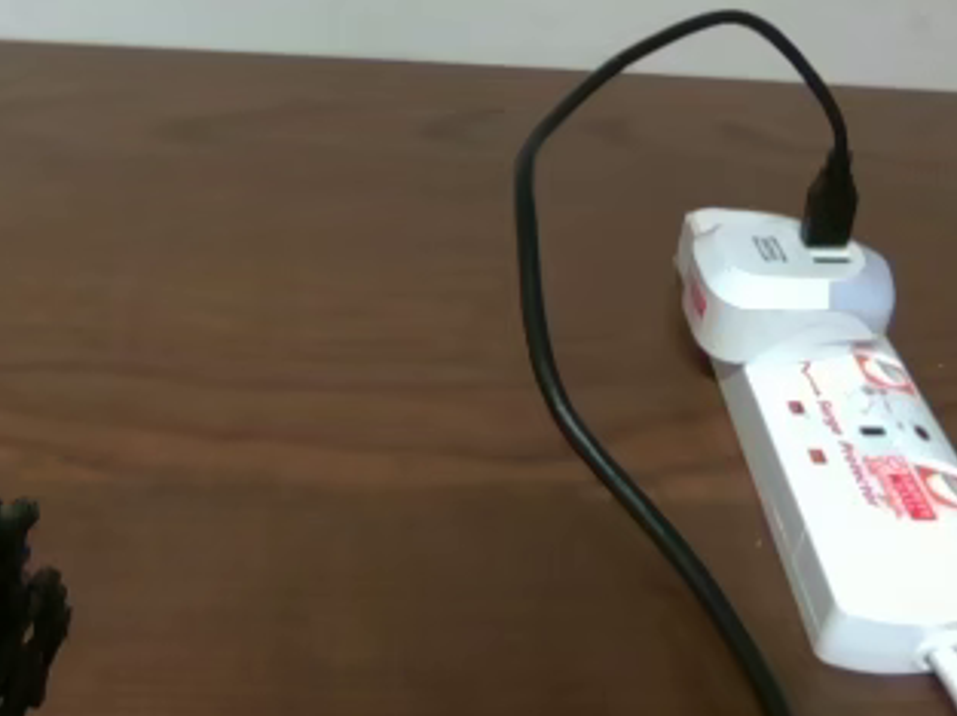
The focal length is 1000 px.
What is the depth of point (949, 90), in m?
0.646
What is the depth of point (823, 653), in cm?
27.5
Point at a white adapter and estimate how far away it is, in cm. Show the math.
Pixel: (875, 509)
Opposite edges: (762, 216), (936, 667)
Size in the image = √((936 − 762)² + (667 − 216)²) = 483 px
Physical size ≈ 15.5 cm
Depth = focal length × physical size ÷ size in the image = 1000 × 15.5 ÷ 483 = 32.1 cm
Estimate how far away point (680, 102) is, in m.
0.589
